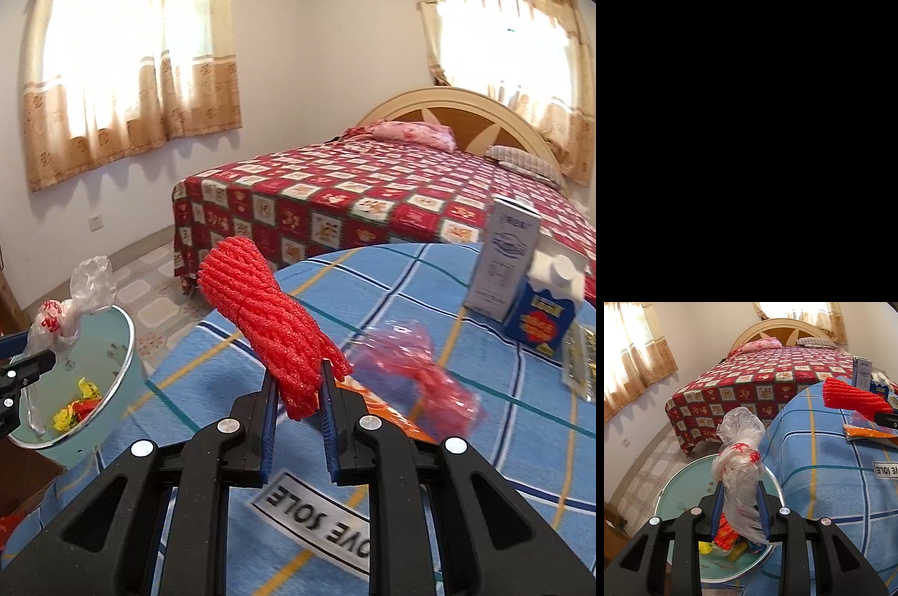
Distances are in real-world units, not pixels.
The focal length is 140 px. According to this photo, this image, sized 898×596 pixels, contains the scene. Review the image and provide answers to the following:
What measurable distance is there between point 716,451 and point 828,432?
103.9cm

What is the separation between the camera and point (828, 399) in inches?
6.21

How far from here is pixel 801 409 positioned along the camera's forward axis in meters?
0.29

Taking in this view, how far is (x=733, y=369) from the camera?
2.853ft

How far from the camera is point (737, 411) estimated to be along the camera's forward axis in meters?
0.16

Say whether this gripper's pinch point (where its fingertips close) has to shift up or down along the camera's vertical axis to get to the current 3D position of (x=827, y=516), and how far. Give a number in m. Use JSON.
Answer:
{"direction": "down", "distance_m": 0.039}

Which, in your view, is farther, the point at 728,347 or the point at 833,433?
the point at 728,347

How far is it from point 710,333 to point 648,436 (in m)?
2.19

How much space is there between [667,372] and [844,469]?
6.853 feet

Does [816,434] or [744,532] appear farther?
[816,434]

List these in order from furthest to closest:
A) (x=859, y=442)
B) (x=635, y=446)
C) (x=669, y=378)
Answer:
(x=669, y=378), (x=635, y=446), (x=859, y=442)

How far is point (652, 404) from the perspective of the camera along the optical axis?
136.9 centimetres

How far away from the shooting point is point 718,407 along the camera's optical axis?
755mm

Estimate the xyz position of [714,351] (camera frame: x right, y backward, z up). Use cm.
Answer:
(-66.0, -217.1, 191.3)

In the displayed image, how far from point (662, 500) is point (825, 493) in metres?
0.27

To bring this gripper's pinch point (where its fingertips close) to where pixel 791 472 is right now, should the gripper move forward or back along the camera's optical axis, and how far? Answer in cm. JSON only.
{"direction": "forward", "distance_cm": 7.1}

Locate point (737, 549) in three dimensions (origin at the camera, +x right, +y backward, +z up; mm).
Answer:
(-29, -274, -243)

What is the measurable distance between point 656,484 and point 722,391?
1020 mm

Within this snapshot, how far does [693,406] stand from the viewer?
0.80 m

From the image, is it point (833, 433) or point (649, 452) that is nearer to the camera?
point (833, 433)

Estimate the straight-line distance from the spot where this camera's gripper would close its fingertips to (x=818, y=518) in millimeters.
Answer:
100

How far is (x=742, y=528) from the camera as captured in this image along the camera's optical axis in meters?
0.12

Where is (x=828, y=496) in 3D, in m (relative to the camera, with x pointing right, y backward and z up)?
(0.095, -0.142, -0.056)

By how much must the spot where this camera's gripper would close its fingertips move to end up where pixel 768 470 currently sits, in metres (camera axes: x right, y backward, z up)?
(0.037, -0.078, 0.004)

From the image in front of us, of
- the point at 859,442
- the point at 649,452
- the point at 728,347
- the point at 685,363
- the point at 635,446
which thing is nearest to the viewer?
the point at 859,442

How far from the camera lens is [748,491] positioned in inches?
4.37

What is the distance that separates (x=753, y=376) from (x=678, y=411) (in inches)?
22.62
